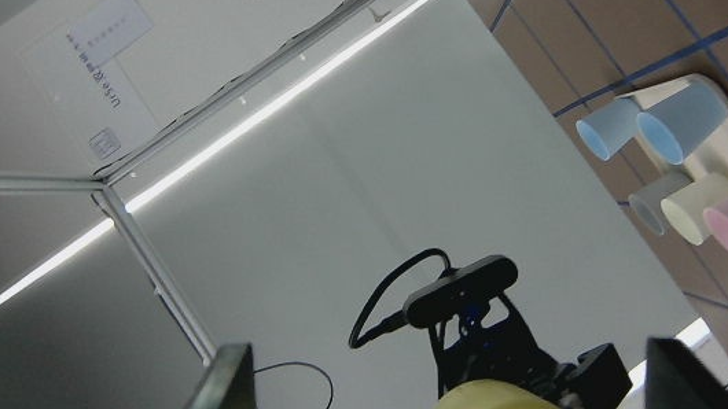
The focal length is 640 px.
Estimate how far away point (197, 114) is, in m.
1.419
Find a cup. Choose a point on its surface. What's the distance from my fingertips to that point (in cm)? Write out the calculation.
Where the fingertips would meet: pixel (445, 354), depth ≈ 16.0 cm
Cup: pixel (677, 124), depth ≈ 74.9 cm
Forward = object depth − fingertip depth = 74.9 − 16.0 = 58.9 cm
Right of the fingertips ≈ 31.6 cm
Down from the fingertips ≈ -5.9 cm
Total distance = √(forward² + right² + down²) = √(58.9² + 31.6² + (-5.9)²) = 67.1 cm
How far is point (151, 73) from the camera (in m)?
2.538
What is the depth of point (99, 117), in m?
2.513
